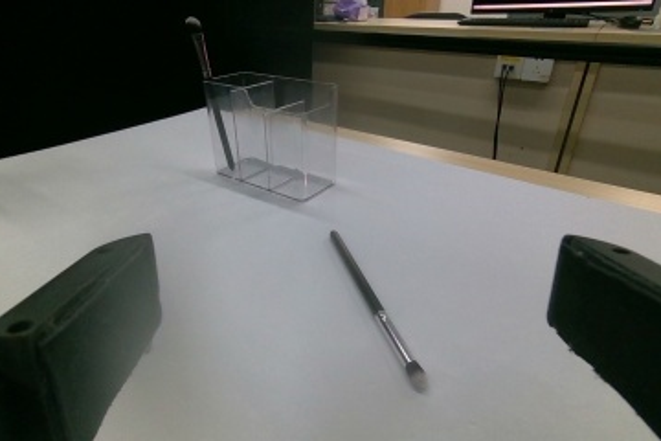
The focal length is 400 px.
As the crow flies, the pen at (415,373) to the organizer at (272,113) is 0.247 metres.
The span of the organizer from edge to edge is 0.130 metres.
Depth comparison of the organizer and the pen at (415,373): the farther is the organizer.
